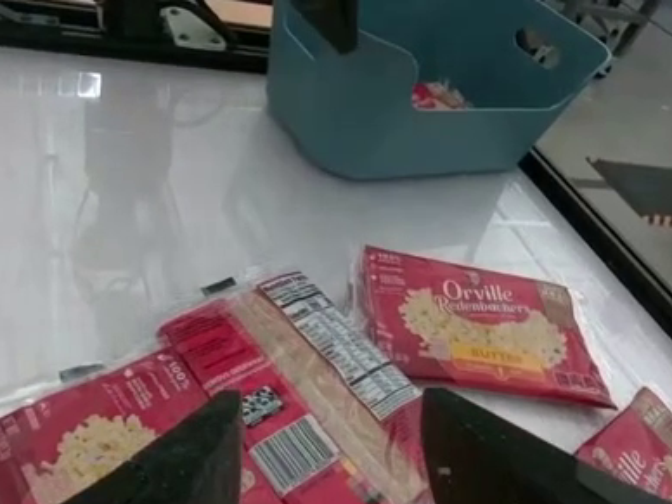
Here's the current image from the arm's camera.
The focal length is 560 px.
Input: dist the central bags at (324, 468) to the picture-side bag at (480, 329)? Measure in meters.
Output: 0.153 m
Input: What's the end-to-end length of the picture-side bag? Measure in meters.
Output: 0.158 m
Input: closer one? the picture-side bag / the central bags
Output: The central bags
